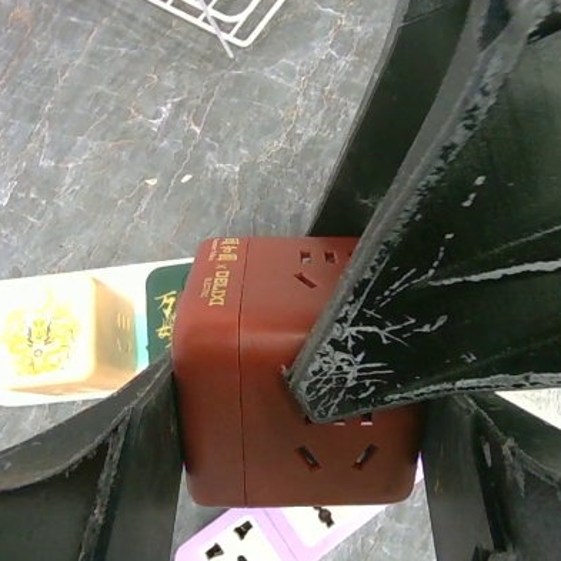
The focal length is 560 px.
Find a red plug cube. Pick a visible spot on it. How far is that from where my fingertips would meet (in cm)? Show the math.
Where the fingertips would meet: pixel (307, 362), depth: about 14.9 cm
Red plug cube: pixel (256, 296), depth: about 12.6 cm
Forward = object depth - fingertip depth = 12.6 - 14.9 = -2.3 cm
Right of the fingertips: about -1.1 cm
Down from the fingertips: about -1.8 cm
Straight-line distance = sqrt(forward^2 + right^2 + down^2) = sqrt((-2.3)^2 + (-1.1)^2 + (-1.8)^2) = 3.1 cm
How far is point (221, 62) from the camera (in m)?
0.42
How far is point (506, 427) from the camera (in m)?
0.09
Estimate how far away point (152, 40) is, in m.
0.43
